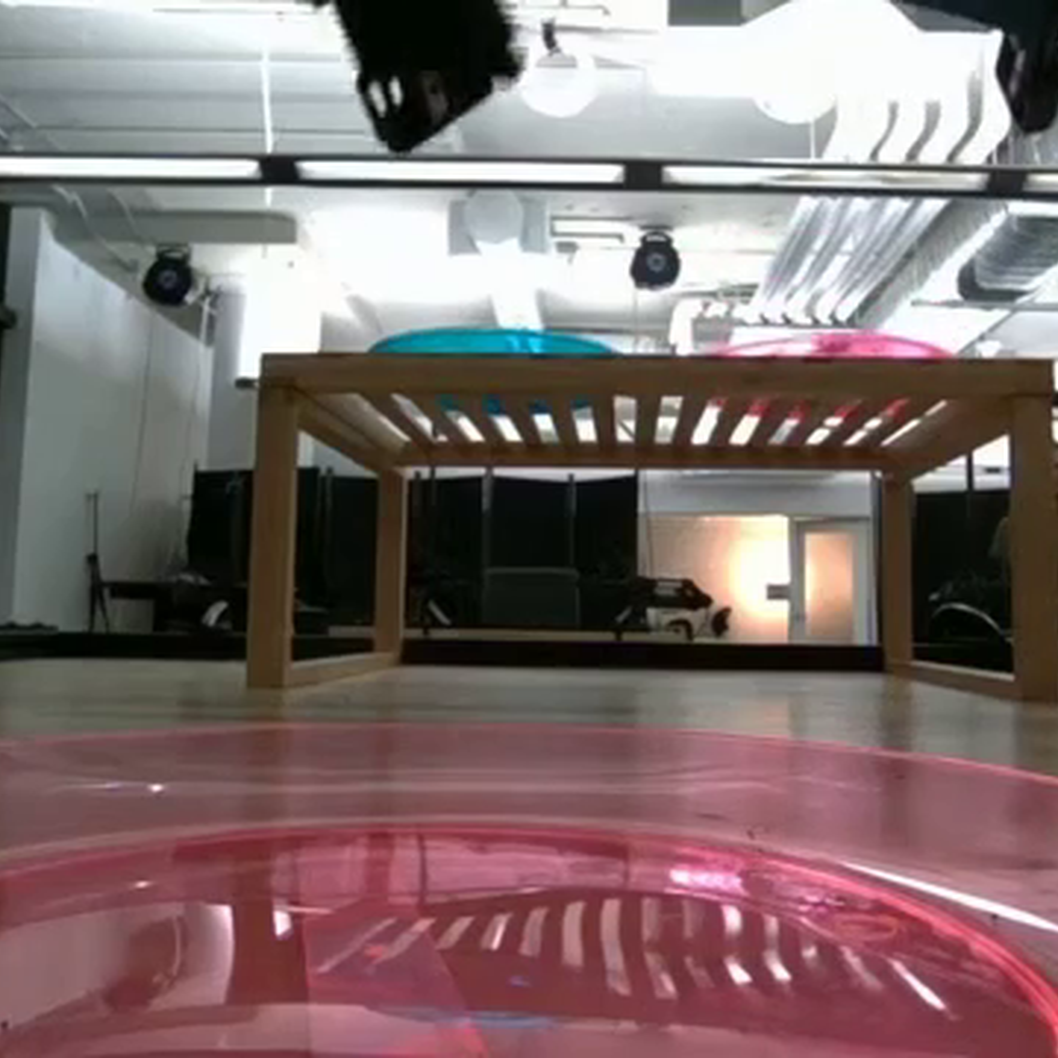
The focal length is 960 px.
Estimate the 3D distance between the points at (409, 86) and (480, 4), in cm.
12.1
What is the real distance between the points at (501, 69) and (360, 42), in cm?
6.7
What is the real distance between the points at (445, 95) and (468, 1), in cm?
11.6
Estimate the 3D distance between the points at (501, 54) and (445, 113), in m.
0.105
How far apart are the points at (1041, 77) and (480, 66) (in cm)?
31.2
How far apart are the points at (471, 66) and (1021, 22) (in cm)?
28.5
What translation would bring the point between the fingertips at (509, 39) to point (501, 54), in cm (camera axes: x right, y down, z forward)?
-0.4, 0.2, 0.6
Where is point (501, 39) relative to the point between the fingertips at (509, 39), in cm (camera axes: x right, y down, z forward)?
-0.4, -0.4, 0.8
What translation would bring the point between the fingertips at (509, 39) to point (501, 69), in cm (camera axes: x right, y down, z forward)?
-0.4, 0.7, 0.7
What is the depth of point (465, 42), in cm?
32.6
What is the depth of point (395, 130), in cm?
40.6
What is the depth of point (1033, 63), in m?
0.500
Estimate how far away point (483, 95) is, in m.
0.425
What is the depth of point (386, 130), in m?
0.403
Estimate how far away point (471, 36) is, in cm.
32.6
